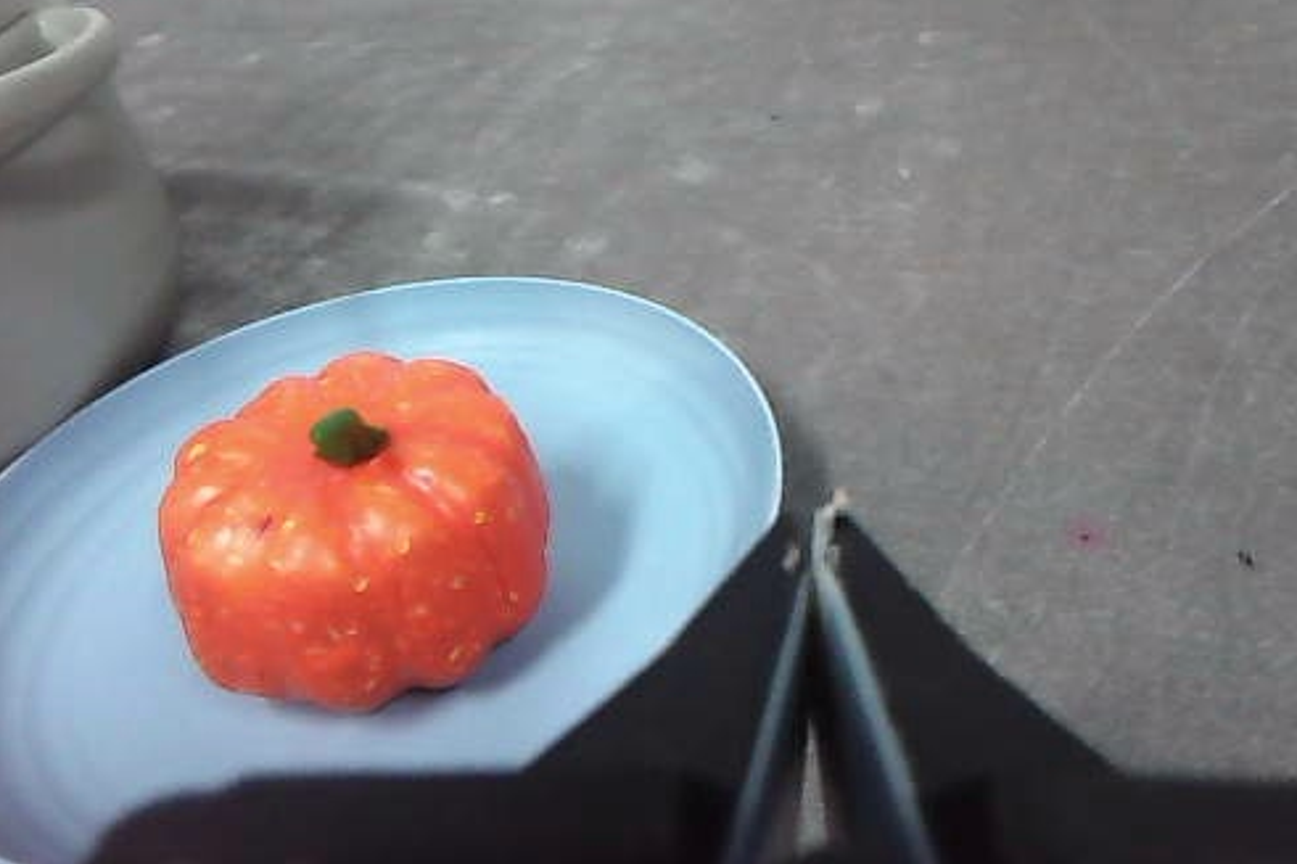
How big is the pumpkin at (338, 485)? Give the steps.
True span ≈ 7.4 cm
Edge pixels: (299, 377), (412, 687)
Span in the image = √((412 - 299)² + (687 - 377)²) = 330 px
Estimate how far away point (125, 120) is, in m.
0.334
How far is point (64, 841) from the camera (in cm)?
23.5
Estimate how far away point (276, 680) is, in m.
0.242
